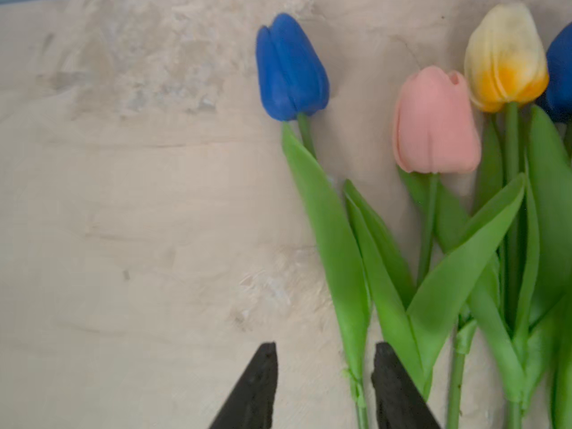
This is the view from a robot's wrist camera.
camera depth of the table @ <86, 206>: 0.181 m
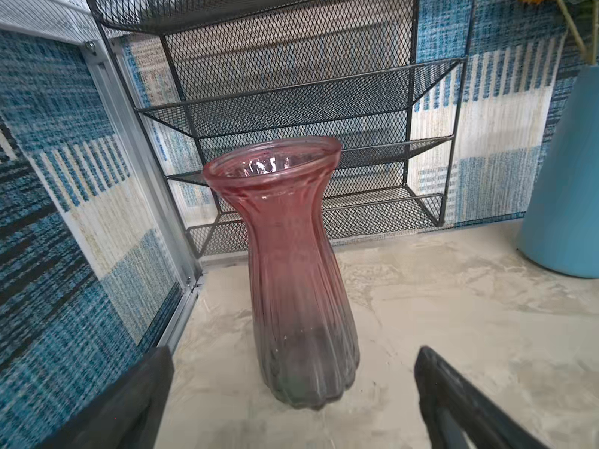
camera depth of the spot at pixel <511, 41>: 0.364 m
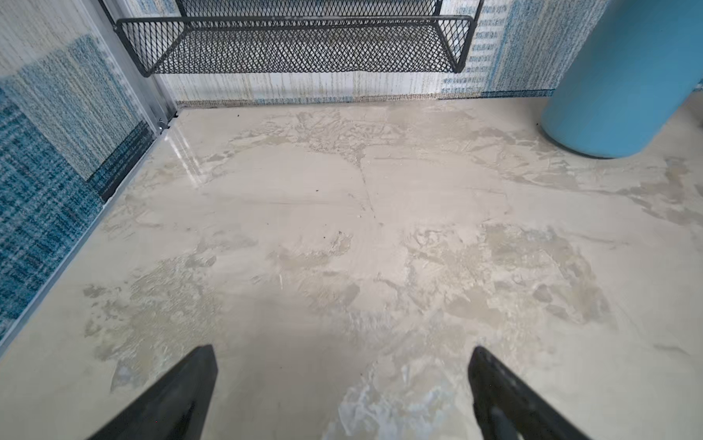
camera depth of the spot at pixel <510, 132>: 0.330 m
